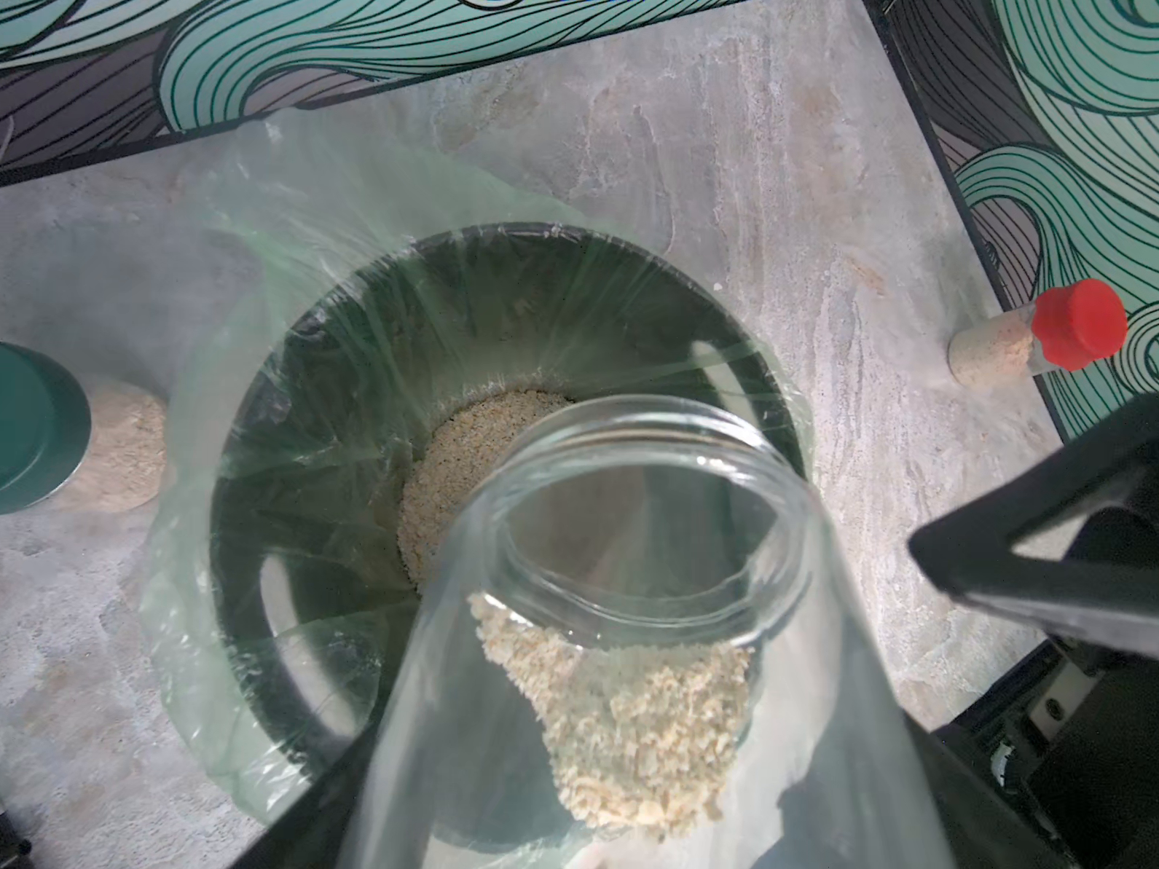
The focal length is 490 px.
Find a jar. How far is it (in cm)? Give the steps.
Pixel: (1069, 329)
Endpoints: (1028, 304), (1046, 371)
Apparent size = √((1046 - 1028)² + (371 - 304)²) = 69 px
Actual size ≈ 6.2 cm
Distance = focal length · actual size / apparent size = 490 · 6.2 / 69 = 44.0 cm
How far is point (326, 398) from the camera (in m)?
0.179
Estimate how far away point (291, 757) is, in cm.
14.2
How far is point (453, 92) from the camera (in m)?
0.433
